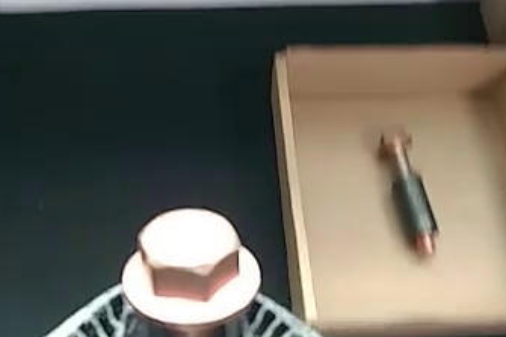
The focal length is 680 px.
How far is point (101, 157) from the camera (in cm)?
38.3
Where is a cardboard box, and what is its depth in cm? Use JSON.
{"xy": [301, 206], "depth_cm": 36.1}
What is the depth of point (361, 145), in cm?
40.5
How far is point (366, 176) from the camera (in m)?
0.40
